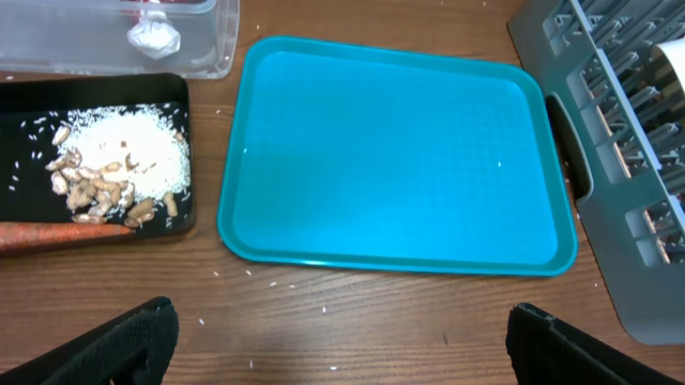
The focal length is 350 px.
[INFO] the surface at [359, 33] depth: 50.3 cm
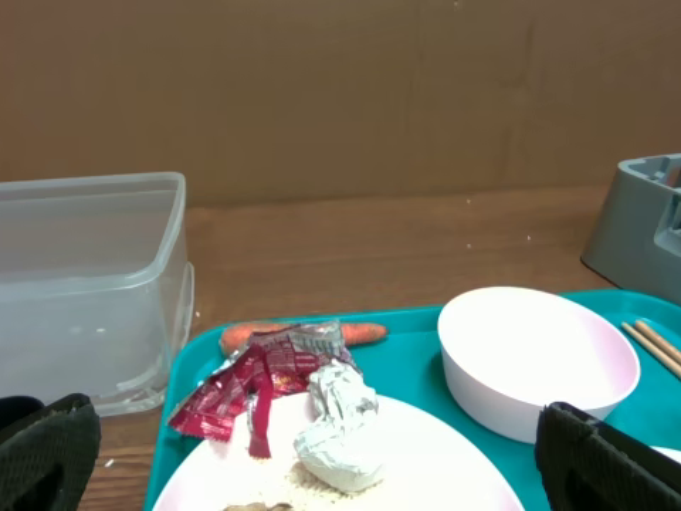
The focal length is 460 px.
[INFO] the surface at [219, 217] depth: 56.7 cm
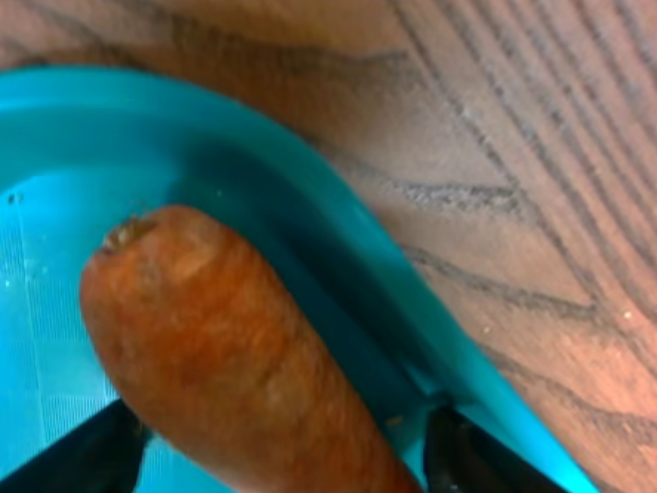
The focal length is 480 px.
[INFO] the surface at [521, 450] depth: 9.9 cm
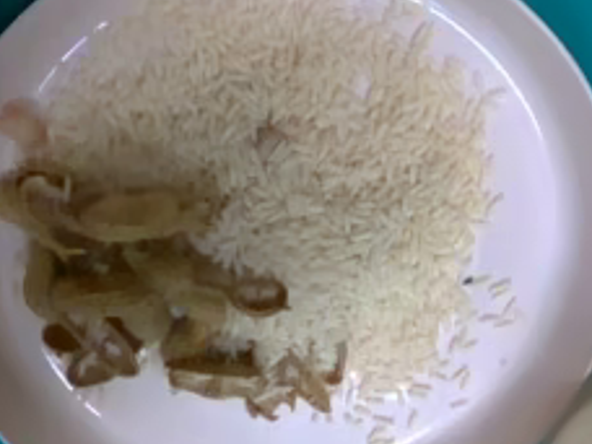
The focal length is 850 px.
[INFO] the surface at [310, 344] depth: 23.6 cm
